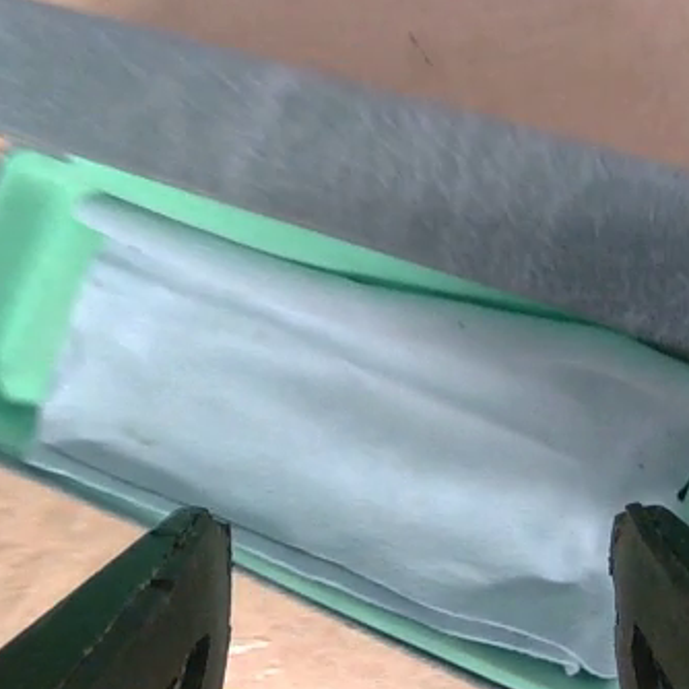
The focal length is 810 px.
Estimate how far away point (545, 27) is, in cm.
16.7
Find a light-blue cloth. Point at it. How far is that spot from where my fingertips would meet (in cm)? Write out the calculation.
Where the fingertips would meet: pixel (422, 555), depth ≈ 9.6 cm
Light-blue cloth: pixel (432, 454), depth ≈ 16.1 cm
Ahead = object depth − fingertip depth = 16.1 − 9.6 = 6.5 cm
Right of the fingertips ≈ 0.2 cm
Down from the fingertips ≈ 0.3 cm
Straight-line distance = √(ahead² + right² + down²) = √(6.5² + 0.2² + 0.3²) = 6.5 cm
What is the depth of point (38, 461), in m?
0.17
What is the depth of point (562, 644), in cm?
13.9
